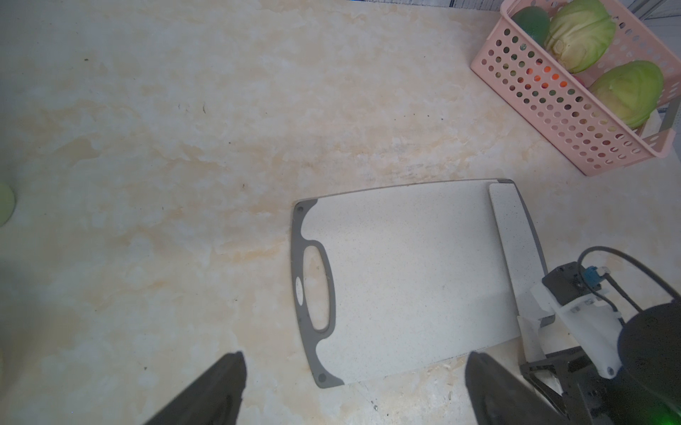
Question: Fingertips: closer than 10 cm to the cutting board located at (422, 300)?
Answer: no

Question: Tell me how to nudge the arm so it's aiming right at the pink basket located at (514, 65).
Answer: right 24.6 cm / up 11.9 cm

Question: By how much should the gripper move forward to bring its tips level with the pink basket?
Answer: 34.0 cm

